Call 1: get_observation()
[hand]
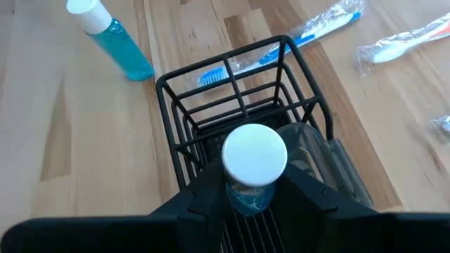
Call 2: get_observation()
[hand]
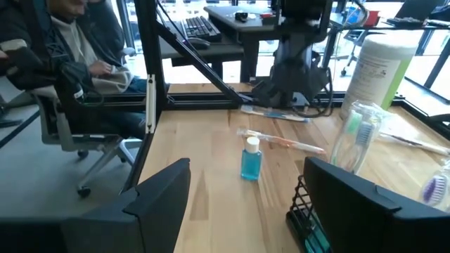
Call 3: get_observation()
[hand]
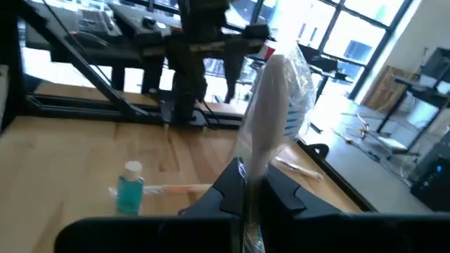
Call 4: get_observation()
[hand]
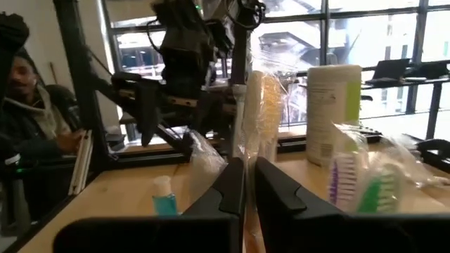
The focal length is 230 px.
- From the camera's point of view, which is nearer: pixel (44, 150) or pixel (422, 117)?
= pixel (44, 150)
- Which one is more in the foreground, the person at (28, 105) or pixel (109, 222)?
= pixel (109, 222)
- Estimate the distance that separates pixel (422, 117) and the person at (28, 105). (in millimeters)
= 4487
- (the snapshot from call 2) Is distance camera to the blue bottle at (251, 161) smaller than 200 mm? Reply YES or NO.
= NO
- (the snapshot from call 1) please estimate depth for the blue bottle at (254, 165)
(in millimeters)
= 75
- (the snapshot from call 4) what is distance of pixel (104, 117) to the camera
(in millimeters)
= 558
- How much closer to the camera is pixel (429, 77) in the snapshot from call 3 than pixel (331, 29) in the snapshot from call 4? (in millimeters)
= 495
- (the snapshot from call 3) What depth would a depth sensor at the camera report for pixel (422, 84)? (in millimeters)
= 2925
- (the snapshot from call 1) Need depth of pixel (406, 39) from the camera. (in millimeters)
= 207
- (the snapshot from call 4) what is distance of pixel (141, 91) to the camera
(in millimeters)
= 275
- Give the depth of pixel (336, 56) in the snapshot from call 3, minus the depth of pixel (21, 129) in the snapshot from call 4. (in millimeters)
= 3417
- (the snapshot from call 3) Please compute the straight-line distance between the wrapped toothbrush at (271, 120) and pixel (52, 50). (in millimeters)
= 858
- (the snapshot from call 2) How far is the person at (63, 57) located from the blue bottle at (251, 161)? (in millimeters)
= 517
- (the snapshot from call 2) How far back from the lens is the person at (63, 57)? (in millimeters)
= 546
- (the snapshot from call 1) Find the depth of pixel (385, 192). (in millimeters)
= 178
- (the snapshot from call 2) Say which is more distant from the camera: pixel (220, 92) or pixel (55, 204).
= pixel (55, 204)
